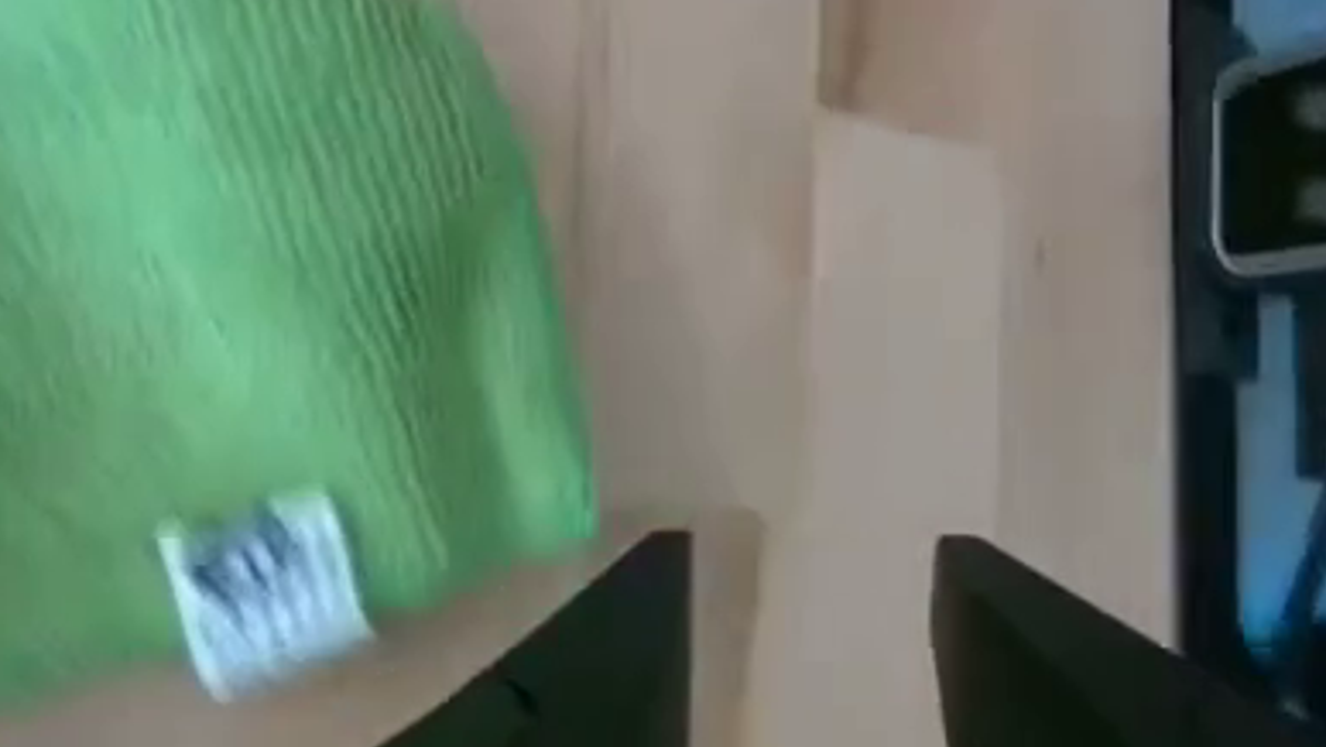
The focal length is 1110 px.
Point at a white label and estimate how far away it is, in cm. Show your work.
Pixel: (262, 594)
Edge pixels: (246, 516), (292, 677)
Apparent size = sqrt((292 - 246)^2 + (677 - 516)^2) = 167 px
Real size: about 1.9 cm
Depth = focal length * real size / apparent size = 1110 * 1.9 / 167 = 12.6 cm
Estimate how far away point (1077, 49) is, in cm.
20.0
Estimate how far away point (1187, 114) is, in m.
0.214
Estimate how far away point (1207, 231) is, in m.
0.214
